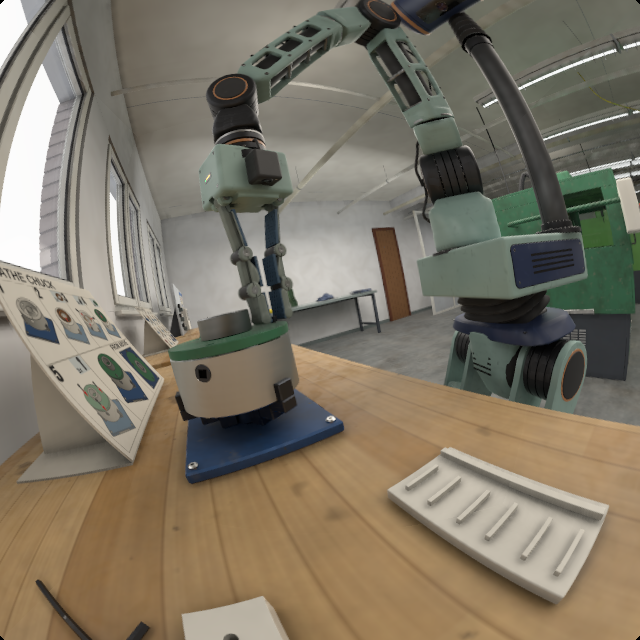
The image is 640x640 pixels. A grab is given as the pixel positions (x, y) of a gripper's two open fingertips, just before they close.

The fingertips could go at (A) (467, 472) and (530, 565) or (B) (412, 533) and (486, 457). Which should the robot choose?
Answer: B

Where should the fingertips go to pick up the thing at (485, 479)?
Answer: [[443, 562], [529, 471]]

